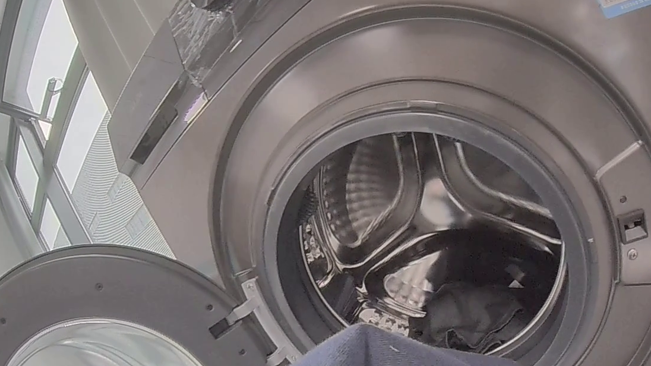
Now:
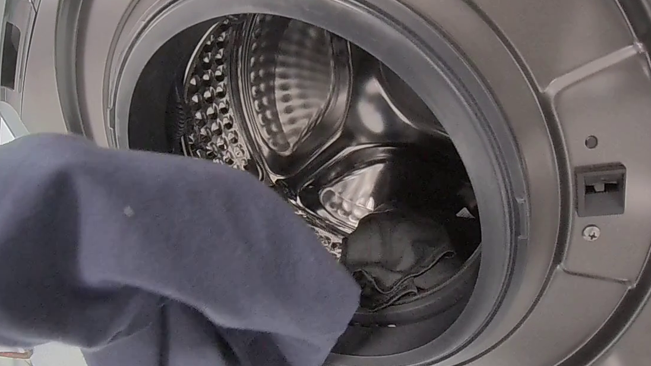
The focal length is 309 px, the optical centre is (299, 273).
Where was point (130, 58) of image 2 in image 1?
[307, 152]
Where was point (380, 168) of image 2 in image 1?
[438, 254]
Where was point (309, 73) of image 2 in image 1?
[379, 178]
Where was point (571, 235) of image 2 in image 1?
[620, 259]
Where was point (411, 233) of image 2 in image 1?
[483, 299]
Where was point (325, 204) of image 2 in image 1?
[387, 289]
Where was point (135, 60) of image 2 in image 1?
[313, 154]
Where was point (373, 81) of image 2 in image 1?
[435, 182]
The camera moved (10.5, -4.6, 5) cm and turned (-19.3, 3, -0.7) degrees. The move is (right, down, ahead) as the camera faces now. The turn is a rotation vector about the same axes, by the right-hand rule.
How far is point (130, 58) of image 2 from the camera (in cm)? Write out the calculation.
Same point in image 1: (307, 152)
Lens distortion: too large to triangulate
Depth ≈ 15.8 cm
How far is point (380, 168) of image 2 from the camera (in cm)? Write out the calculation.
Same point in image 1: (438, 254)
Lens distortion: too large to triangulate
Depth ≈ 45.2 cm
